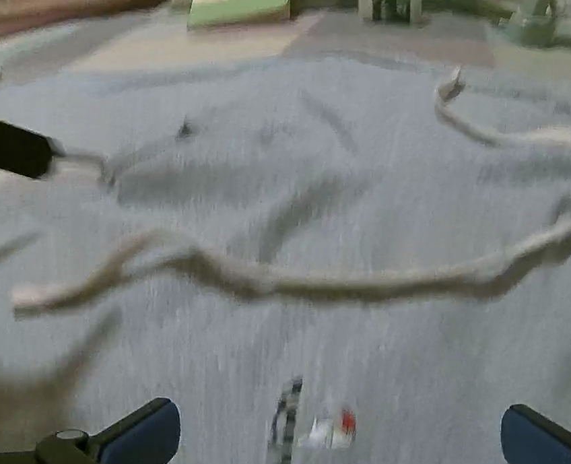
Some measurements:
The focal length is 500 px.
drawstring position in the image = (291, 282)
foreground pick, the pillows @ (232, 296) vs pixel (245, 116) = can't see any pillows
